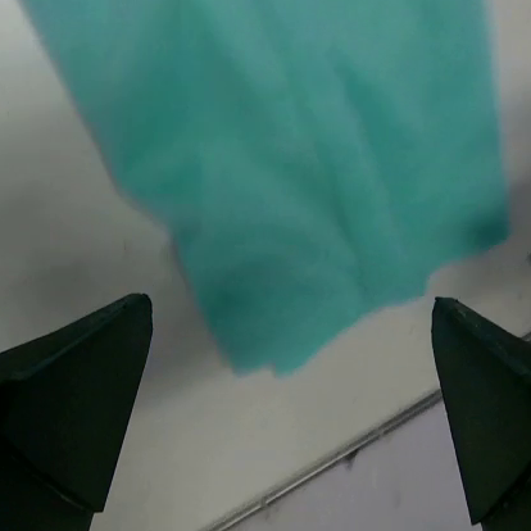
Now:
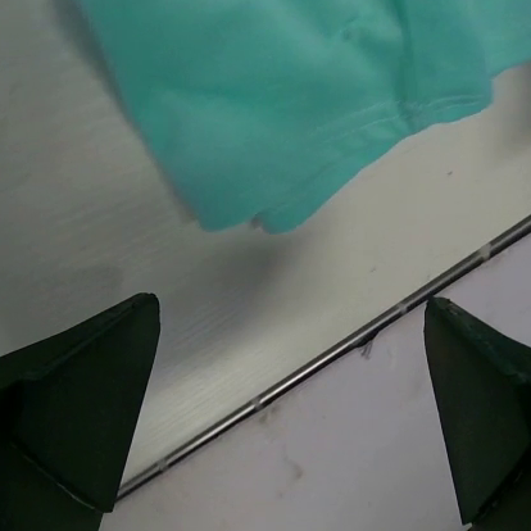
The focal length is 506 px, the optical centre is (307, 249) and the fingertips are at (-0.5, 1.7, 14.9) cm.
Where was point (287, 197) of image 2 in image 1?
[286, 356]
